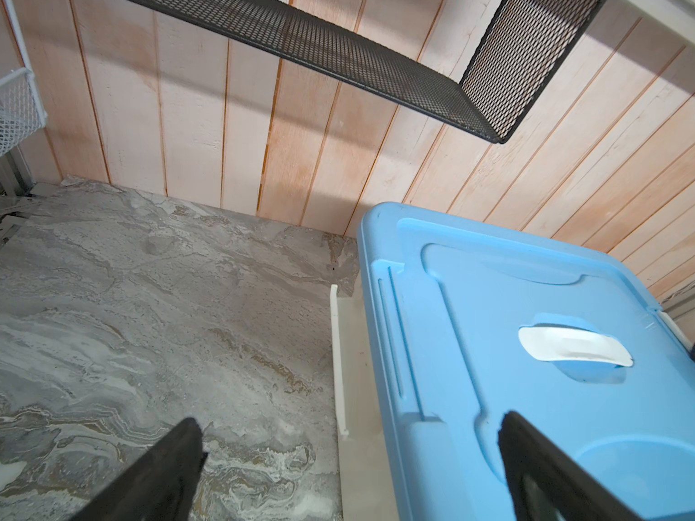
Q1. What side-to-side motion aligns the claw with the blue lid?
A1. 9.0 cm to the right

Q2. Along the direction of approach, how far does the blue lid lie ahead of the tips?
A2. roughly 13.9 cm

